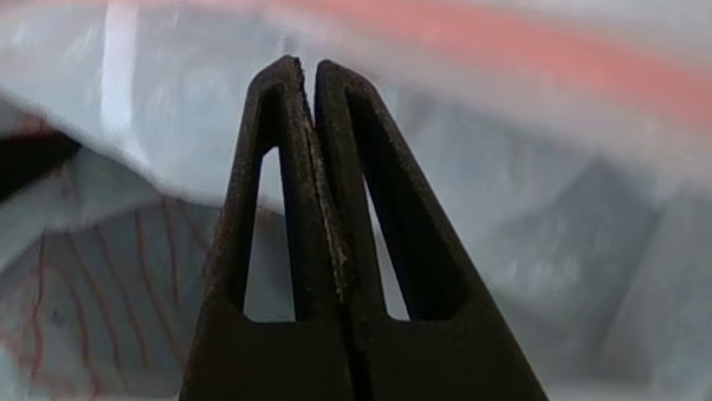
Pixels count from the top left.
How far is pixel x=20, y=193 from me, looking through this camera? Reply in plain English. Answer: 25.7 cm, roughly.
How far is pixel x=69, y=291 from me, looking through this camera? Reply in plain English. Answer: 26.6 cm, roughly.
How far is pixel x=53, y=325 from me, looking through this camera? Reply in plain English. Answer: 26.1 cm, roughly.
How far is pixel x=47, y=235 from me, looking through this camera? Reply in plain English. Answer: 26.5 cm, roughly.
